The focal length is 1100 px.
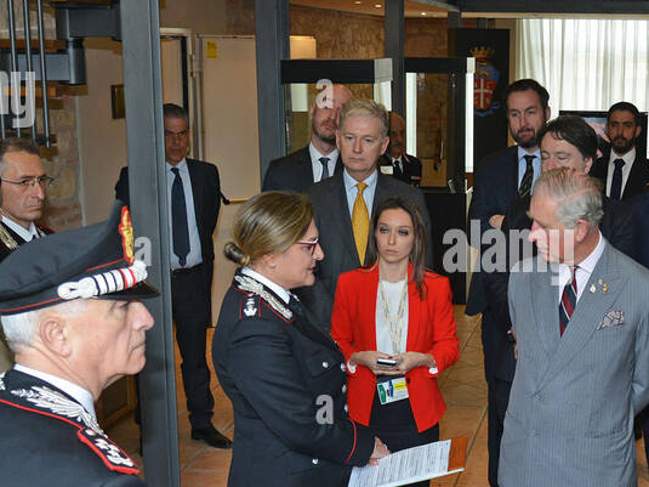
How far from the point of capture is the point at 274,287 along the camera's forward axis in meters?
3.26

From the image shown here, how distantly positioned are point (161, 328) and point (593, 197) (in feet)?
8.55

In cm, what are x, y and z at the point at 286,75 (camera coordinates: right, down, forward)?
(-21, -101, 684)

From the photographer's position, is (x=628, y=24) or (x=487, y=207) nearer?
(x=487, y=207)

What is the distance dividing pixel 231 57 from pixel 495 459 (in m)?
5.81

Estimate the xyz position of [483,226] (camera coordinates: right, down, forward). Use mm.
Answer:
(823, -90, 5665)

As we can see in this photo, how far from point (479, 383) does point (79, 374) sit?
615cm

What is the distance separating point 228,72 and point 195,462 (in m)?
4.64

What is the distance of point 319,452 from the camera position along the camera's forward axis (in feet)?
10.6

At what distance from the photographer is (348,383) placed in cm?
436

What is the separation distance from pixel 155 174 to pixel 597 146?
2.05m

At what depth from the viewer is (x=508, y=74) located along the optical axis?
39.3 feet

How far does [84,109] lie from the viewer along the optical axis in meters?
8.20

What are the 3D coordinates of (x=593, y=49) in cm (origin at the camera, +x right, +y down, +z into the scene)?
(404, -293, 1631)

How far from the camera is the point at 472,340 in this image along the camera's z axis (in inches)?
375

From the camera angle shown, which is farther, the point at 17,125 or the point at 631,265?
the point at 17,125

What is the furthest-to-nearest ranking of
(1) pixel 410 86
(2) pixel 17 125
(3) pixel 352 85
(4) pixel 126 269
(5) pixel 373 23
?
1. (5) pixel 373 23
2. (1) pixel 410 86
3. (3) pixel 352 85
4. (2) pixel 17 125
5. (4) pixel 126 269

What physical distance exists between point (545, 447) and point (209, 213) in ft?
13.3

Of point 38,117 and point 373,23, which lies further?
point 373,23

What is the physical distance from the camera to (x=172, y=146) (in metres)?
6.77

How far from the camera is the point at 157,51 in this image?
531 cm

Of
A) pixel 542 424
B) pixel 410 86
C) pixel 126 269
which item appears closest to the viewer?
pixel 126 269

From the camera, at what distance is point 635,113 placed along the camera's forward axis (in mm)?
6979
